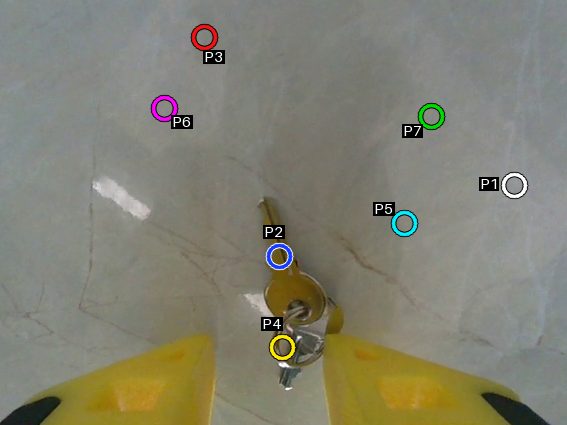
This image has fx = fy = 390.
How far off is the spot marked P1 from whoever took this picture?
around 83 millimetres
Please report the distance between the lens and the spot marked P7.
around 77 millimetres
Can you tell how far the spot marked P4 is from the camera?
around 96 millimetres
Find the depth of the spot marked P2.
around 86 millimetres
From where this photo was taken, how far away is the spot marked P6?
around 75 millimetres
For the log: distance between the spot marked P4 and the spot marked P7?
around 63 millimetres
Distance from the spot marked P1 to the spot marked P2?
around 51 millimetres
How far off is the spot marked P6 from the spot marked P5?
around 55 millimetres
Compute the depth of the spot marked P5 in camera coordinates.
around 86 millimetres
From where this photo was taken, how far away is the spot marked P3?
around 71 millimetres
